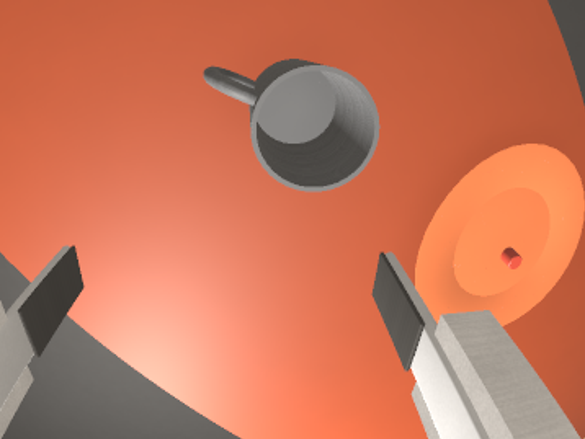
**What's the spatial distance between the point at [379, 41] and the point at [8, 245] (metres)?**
Around 0.419 metres.

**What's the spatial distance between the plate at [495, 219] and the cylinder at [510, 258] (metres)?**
Around 0.050 metres.

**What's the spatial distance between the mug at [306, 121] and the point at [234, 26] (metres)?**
Around 0.097 metres.

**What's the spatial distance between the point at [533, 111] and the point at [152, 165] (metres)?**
Around 0.378 metres.

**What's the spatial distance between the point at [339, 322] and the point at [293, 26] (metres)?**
Around 0.306 metres.

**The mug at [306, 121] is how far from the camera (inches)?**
I'd estimate 12.0 inches.

